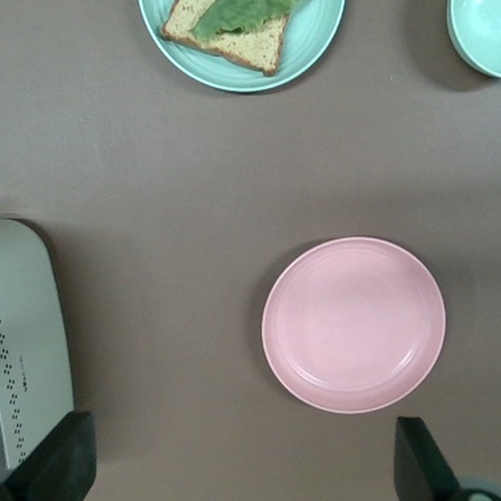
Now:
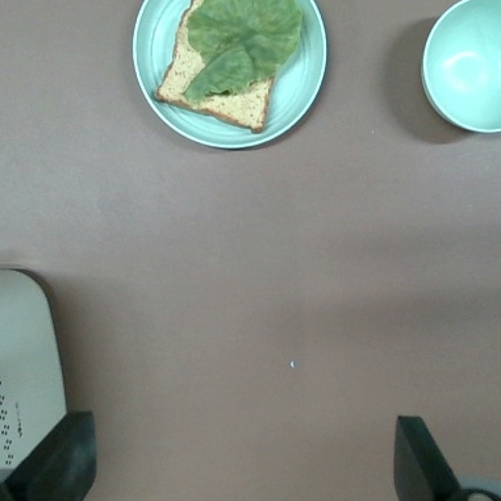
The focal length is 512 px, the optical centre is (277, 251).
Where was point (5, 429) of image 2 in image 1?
[11, 383]
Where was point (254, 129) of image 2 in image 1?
[266, 72]
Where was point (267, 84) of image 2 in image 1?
[282, 22]
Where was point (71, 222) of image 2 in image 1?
[71, 169]
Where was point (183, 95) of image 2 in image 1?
[191, 32]
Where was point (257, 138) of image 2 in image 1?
[269, 82]
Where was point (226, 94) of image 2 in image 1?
[238, 32]
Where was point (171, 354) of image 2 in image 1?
[177, 308]
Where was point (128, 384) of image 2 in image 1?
[132, 338]
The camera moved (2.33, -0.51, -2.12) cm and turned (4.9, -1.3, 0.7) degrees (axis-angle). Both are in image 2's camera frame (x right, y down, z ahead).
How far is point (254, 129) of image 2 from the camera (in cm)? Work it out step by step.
In image 1: (266, 72)
Lens distortion: small
Without the rotation = (266, 72) rotated by (-4.9, 1.3, -0.7) degrees = (276, 120)
Parallax in x = 276 - 254 = 22 px
Pixels from centre = 276 - 277 = -1 px
Depth = (focal length * move right - pixels from centre * move ahead) / parallax = (512 * 2.33 - (-1) * (-2.12)) / 22 = (1192.96 - 2.12) / 22 = 1190.84 / 22 = 54.1 cm
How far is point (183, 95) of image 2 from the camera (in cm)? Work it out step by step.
In image 1: (191, 32)
Lens distortion: small
Without the rotation = (191, 32) rotated by (-4.9, 1.3, -0.7) degrees = (203, 84)
Parallax in x = 203 - 183 = 20 px
Pixels from centre = 203 - 277 = -74 px
Depth = (focal length * move right - pixels from centre * move ahead) / parallax = (512 * 2.33 - (-74) * (-2.12)) / 20 = (1192.96 - 156.88) / 20 = 1036.08 / 20 = 51.8 cm
